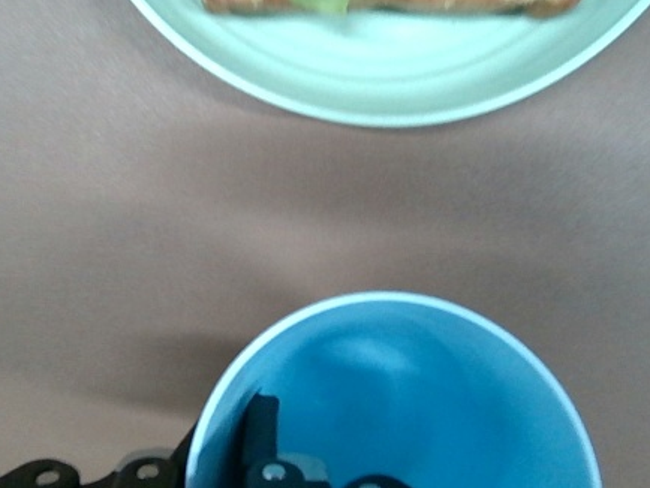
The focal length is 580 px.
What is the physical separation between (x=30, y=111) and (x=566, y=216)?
19.6 centimetres

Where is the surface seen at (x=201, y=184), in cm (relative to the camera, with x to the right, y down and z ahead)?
(-4.5, -2.1, 20.5)

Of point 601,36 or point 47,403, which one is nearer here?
point 601,36

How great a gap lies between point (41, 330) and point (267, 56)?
13.2 cm

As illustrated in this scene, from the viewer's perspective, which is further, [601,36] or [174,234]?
[174,234]

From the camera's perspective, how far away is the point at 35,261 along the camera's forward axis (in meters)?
0.206

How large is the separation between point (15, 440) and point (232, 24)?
17.9cm

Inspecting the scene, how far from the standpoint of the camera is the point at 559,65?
0.182 m

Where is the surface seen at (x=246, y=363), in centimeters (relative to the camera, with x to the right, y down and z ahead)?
(-1.8, 2.6, 12.8)

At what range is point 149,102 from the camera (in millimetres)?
198

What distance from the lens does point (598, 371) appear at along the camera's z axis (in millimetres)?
234

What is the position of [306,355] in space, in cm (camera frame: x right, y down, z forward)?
(-0.7, 3.6, 19.1)

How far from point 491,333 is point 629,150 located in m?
0.121

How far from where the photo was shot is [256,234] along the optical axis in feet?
0.692

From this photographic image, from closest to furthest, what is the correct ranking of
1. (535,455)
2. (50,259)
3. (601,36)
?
(535,455)
(601,36)
(50,259)

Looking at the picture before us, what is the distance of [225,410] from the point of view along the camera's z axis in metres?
0.129

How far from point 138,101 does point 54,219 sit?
5.3 cm

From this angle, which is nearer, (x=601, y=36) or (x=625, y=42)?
(x=601, y=36)

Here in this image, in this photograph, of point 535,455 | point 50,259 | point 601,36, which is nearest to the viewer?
point 535,455

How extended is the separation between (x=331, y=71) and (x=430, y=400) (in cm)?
11.0

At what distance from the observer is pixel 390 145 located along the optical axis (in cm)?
20.8

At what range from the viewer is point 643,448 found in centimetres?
24.2

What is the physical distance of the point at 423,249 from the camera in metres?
0.217
